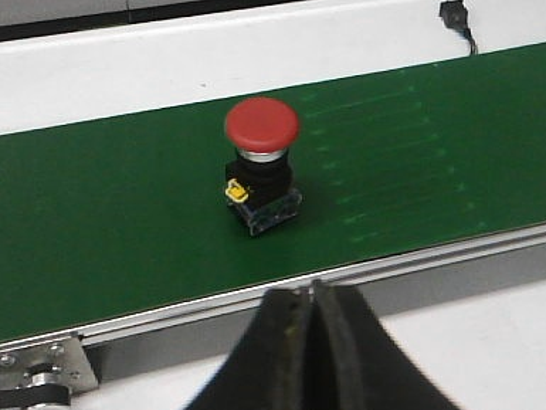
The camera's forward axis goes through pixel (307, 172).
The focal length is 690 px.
(1) Give the 3D coordinates of the small black connector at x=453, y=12 relative to the camera origin, in centimetres, with the axis convention x right, y down, z forward.
Solution: (13.0, -14.4, 62.4)
(2) Locate the red button in 3D relative to the camera. Output x, y, z in centimetres, where the axes are x right, y down, z forward.
Solution: (-2.3, -2.3, 33.9)
